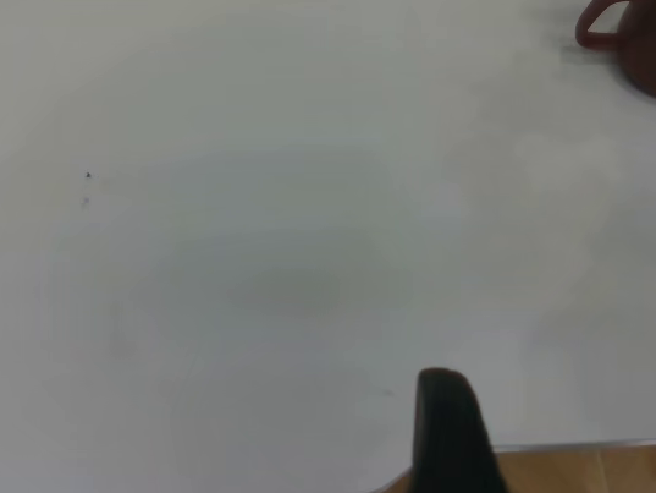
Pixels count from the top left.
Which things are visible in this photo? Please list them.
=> A pale tabletop, part of a dark red mug with a handle, a dark gripper finger and a strip of brown floor are visible.
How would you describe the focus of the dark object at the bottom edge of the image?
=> It appears blurred and lacks sharp detail.
Please estimate how far the cup at (645, 36) lies from pixel (209, 3).
=> 331 millimetres
Which is nearer to the camera, would you say: pixel (275, 477) or pixel (209, 3)?
=> pixel (275, 477)
the depth at pixel (93, 311)?
=> 493 millimetres
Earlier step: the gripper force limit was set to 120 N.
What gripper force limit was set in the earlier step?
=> 120 N
Give me the depth of the cup at (645, 36).
=> 534 millimetres
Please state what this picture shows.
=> The picture shows a mostly bare, pale tabletop seen from above, with part of a dark red mug at the upper right and a dark gripper finger at the bottom.
